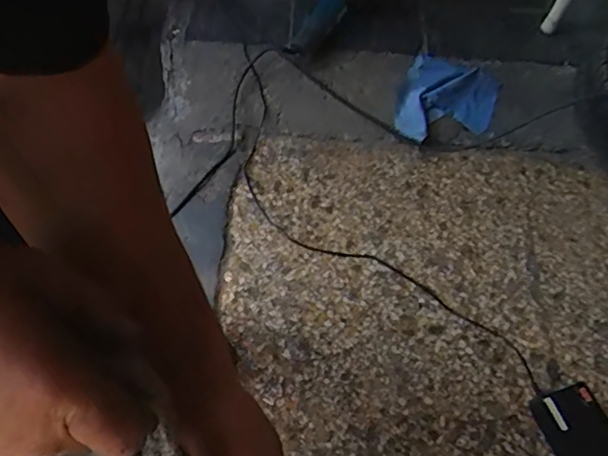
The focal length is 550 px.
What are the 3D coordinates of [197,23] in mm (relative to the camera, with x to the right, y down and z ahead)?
(-255, -485, 1296)

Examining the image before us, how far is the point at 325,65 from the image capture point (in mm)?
1261

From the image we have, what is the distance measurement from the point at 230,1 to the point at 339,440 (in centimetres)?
100.0

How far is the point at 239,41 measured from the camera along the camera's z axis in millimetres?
1252

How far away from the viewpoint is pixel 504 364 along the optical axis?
1033mm

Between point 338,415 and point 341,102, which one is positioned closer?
point 338,415

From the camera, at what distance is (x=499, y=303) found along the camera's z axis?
109.6 cm

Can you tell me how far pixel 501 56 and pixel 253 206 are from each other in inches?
28.76

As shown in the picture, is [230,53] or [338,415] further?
[230,53]

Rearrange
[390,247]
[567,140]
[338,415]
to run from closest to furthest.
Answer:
[338,415] < [390,247] < [567,140]

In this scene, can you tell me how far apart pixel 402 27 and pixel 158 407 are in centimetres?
115.7

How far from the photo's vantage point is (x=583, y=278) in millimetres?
1135

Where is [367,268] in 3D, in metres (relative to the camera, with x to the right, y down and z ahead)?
(0.125, 0.083, 1.116)

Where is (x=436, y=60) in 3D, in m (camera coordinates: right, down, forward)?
(0.284, -0.363, 1.235)

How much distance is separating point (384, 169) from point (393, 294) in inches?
11.73

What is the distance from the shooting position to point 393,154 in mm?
1248

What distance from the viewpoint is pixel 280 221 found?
1.15 m

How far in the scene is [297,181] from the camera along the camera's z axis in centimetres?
120.0

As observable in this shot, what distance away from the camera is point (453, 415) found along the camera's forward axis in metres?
0.99

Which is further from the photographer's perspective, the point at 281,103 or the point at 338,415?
the point at 281,103

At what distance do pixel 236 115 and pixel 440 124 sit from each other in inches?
18.01

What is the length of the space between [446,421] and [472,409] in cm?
5.5

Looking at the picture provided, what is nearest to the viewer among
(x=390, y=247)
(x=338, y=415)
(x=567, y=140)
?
(x=338, y=415)
